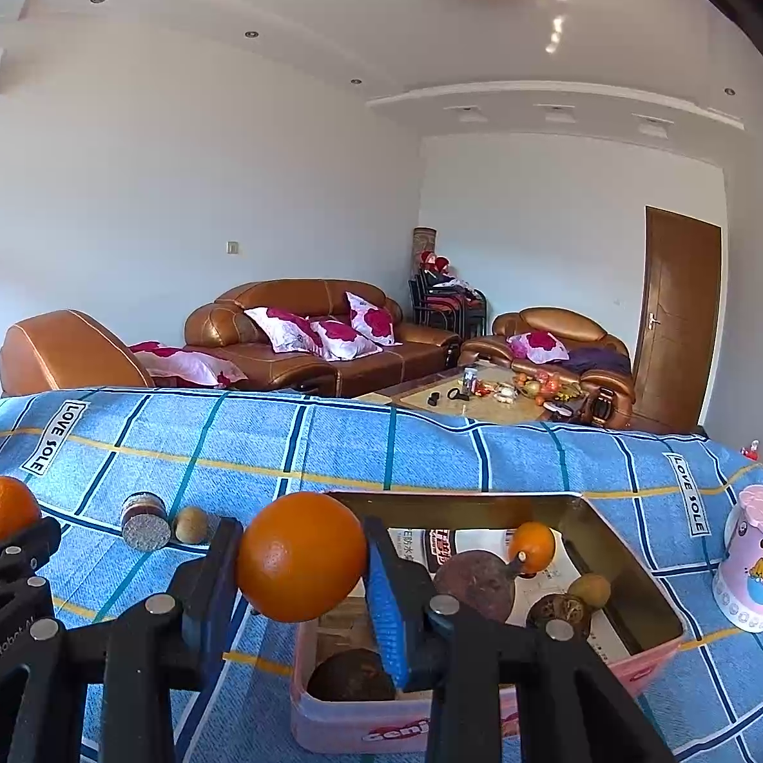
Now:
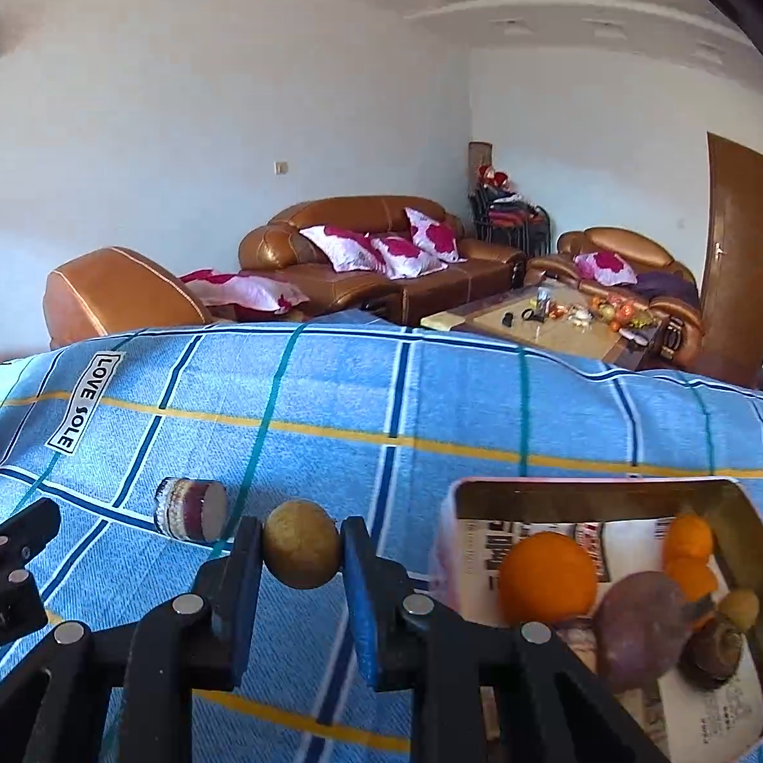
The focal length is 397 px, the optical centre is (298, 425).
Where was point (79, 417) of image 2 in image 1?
[49, 449]
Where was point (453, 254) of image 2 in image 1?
[389, 338]
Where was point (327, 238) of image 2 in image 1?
[269, 319]
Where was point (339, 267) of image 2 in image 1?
[278, 348]
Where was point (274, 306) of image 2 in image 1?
[213, 382]
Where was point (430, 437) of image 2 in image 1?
[314, 471]
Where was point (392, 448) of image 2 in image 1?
[285, 479]
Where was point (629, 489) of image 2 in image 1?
[467, 502]
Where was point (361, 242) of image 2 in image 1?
[301, 325]
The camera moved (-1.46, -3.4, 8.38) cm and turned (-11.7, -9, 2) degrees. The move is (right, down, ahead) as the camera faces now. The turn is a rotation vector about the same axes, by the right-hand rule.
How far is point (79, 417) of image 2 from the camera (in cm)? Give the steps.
In image 1: (49, 449)
Lens distortion: too large to triangulate
Depth by eye ≈ 28.0 cm
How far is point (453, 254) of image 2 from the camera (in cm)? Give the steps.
In image 1: (389, 338)
Lens distortion: too large to triangulate
Depth by eye ≈ 253.7 cm
